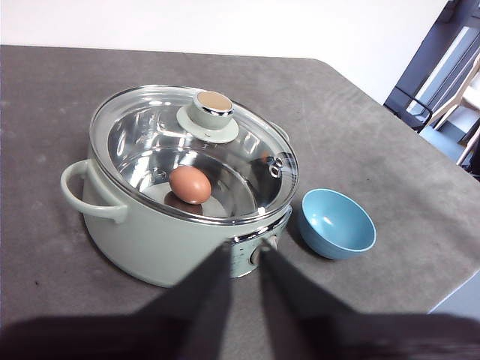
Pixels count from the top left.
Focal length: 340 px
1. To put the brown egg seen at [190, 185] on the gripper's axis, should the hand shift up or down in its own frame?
down
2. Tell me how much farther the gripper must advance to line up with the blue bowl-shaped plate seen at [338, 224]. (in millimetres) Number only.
368
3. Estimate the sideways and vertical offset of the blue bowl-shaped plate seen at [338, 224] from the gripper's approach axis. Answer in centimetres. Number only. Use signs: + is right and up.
(14.8, -18.4)
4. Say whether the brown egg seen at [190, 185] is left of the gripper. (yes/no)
yes
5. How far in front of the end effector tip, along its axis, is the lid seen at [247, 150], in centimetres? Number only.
34.5
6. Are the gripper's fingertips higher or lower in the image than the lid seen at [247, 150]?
lower
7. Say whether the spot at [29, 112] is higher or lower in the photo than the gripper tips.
higher
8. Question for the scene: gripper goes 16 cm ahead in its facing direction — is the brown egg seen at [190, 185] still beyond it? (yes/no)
yes
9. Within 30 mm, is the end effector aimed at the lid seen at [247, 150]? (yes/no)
no
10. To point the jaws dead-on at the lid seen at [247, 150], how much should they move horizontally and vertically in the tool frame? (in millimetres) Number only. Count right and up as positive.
(3, -55)
